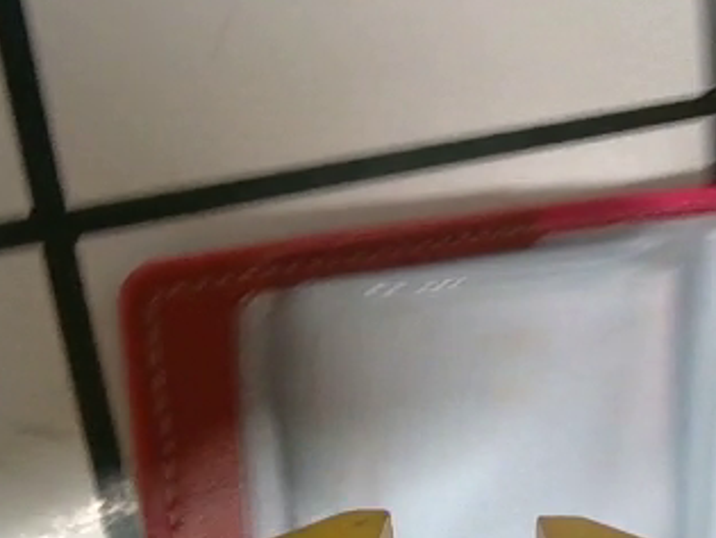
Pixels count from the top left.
The spot at pixel (128, 305) has a depth from the camera of 113 millimetres.
Relative to the camera, the spot at pixel (201, 119) sits at a depth of 113 millimetres.
The spot at pixel (373, 434) and the spot at pixel (282, 41) sit about 52 millimetres from each other.
